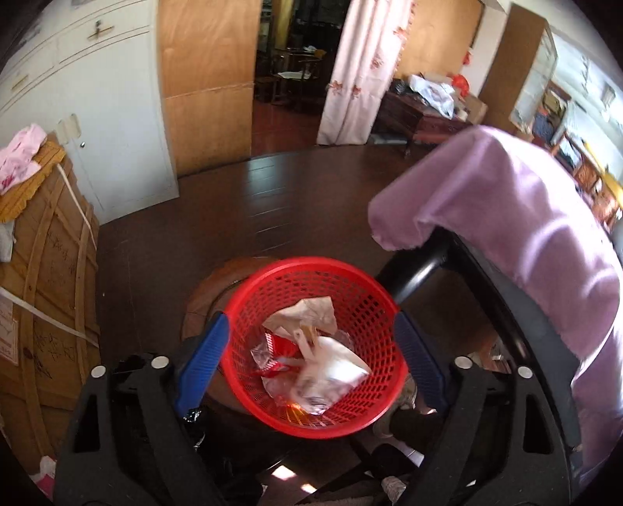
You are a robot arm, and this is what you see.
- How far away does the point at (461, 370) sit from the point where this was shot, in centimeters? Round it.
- Approx. 6 cm
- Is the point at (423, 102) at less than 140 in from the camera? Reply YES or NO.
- YES
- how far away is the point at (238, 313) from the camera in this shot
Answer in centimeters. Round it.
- Approx. 25 cm
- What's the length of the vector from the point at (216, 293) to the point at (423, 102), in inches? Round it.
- Approx. 78 in
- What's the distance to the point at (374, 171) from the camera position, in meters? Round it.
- Approx. 1.57 m
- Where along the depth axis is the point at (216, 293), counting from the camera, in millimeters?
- Approx. 430 mm
